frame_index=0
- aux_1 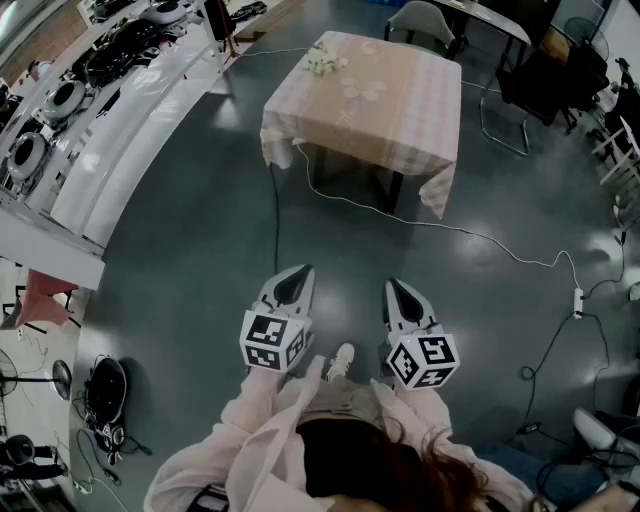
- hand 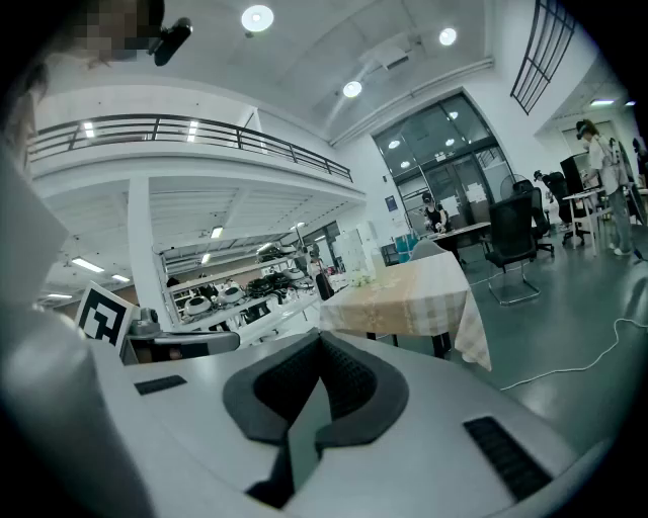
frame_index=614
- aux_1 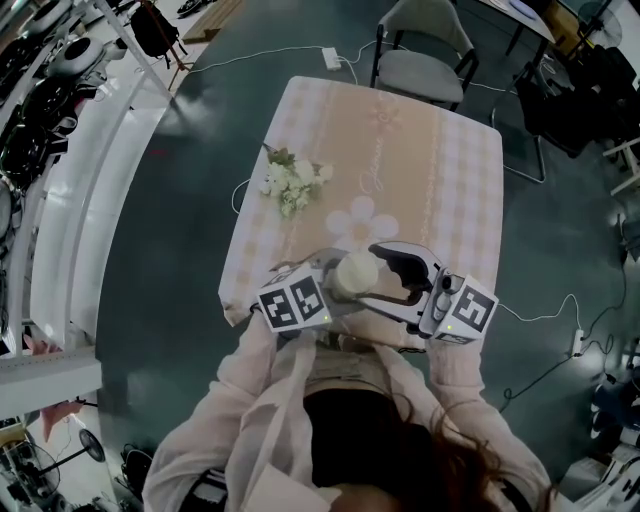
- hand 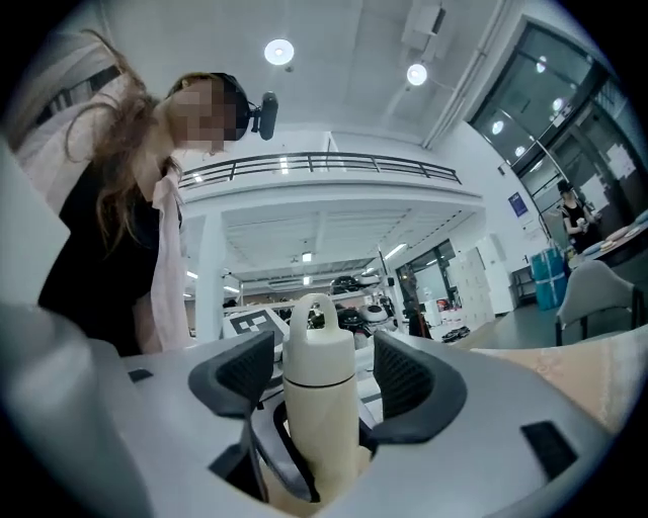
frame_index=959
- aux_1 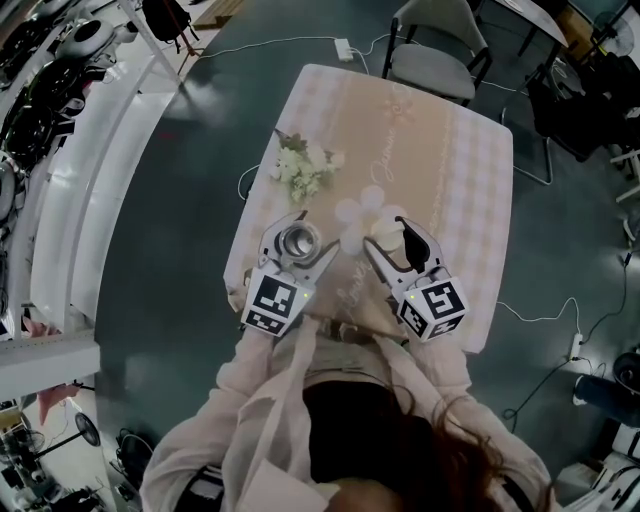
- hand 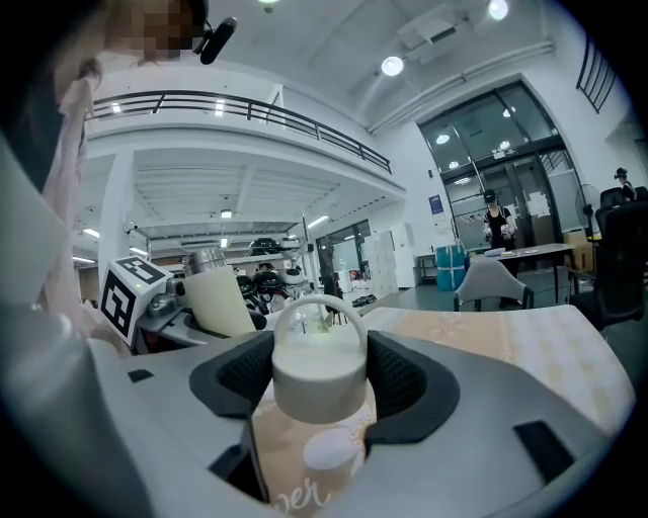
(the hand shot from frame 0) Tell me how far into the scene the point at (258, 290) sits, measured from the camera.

1.87 m

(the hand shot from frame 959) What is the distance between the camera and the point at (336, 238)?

6.36 m

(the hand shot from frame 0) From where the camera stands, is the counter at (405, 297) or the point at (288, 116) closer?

The counter at (405, 297)

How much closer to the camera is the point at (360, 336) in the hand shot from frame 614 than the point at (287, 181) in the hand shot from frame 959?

1.30 m

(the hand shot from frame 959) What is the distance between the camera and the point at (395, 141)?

3.74 m

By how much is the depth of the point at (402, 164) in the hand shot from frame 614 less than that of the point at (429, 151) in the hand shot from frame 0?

0.66 m

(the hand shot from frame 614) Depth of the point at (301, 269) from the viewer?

2.02 m

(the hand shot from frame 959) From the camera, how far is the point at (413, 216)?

3.69 m

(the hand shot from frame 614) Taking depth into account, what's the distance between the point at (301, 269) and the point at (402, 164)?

3.17 m

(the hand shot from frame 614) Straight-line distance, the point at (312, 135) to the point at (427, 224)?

4.18 m

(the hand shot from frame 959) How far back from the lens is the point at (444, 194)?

2.98 m

